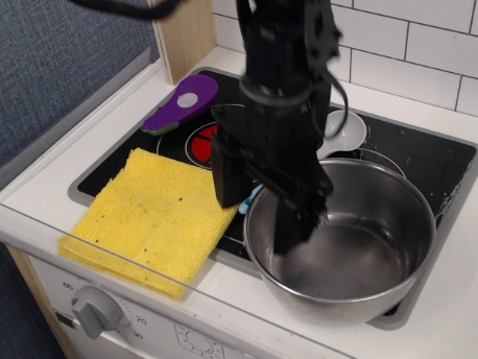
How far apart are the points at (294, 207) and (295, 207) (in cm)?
0.1
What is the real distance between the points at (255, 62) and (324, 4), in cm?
4.9
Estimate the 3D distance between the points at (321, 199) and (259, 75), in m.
0.08
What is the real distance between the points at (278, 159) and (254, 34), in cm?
7.7
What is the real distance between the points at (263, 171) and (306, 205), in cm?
3.9
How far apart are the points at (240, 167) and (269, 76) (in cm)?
9.9
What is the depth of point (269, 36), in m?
0.33
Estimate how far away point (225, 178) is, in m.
0.42
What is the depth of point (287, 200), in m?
0.37
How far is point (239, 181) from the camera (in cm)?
43.3
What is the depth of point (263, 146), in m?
0.37
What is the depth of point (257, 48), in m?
0.33
